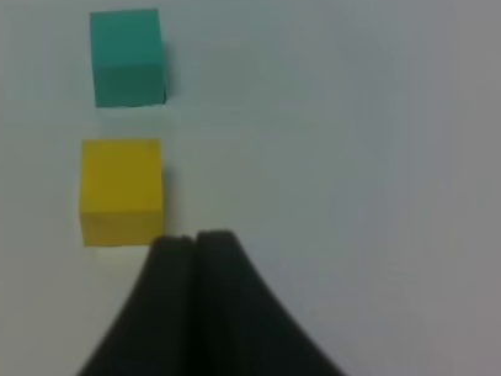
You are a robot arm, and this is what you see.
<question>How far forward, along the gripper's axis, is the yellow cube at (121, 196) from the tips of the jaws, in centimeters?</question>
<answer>Looks like 21.3 cm.</answer>
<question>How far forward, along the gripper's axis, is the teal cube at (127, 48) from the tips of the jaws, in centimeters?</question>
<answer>Looks like 29.4 cm.</answer>
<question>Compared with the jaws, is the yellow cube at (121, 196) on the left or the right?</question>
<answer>My answer: left.</answer>
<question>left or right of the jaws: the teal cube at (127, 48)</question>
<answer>Hmm, left.</answer>
